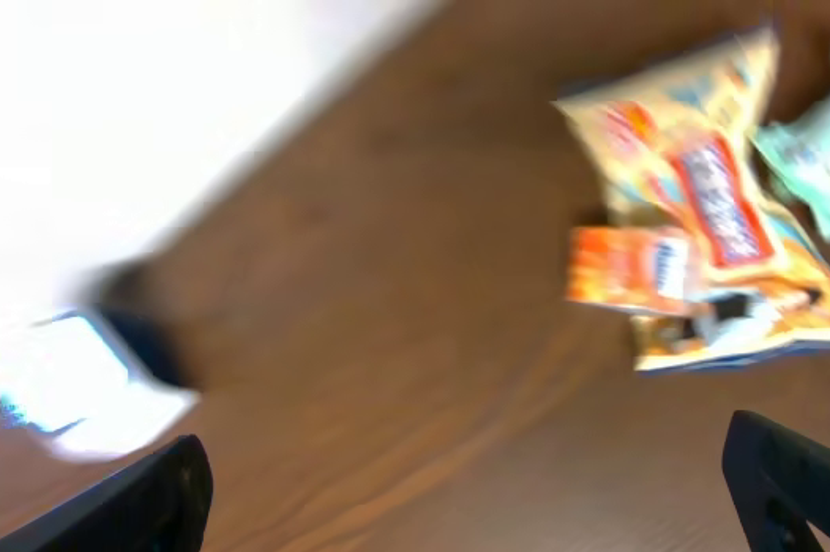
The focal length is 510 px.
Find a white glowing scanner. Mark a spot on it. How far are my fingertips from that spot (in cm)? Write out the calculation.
Where the fingertips would meet: at (450, 469), depth ≈ 9.5 cm
White glowing scanner: at (93, 393), depth ≈ 40.8 cm
Forward = object depth − fingertip depth = 40.8 − 9.5 = 31.3 cm
Right of the fingertips ≈ -28.8 cm
Down from the fingertips ≈ 5.5 cm
Distance = √(forward² + right² + down²) = √(31.3² + (-28.8)² + 5.5²) = 42.9 cm
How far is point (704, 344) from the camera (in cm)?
32.1
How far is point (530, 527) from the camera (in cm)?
35.8
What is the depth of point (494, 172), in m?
0.415
